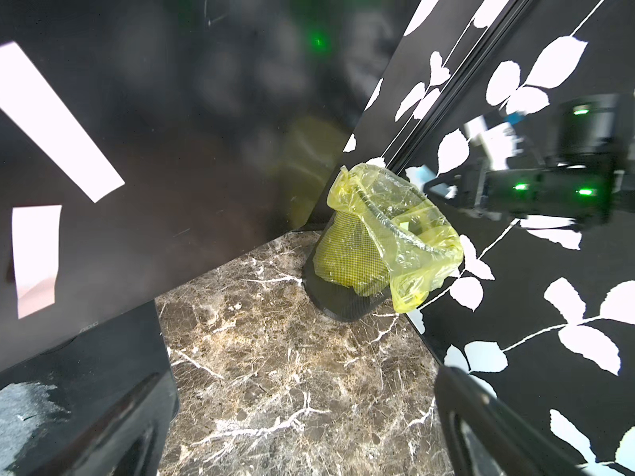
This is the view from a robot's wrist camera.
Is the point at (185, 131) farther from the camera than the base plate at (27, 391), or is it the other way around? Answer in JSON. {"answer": "base plate at (27, 391)"}
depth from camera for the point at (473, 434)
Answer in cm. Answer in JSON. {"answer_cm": 8.8}
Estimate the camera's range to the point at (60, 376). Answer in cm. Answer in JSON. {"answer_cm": 31.3}
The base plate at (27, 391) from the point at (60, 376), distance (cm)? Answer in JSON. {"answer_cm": 2.9}
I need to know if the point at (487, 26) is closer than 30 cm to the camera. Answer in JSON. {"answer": false}
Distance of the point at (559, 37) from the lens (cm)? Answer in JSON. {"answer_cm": 55.7}
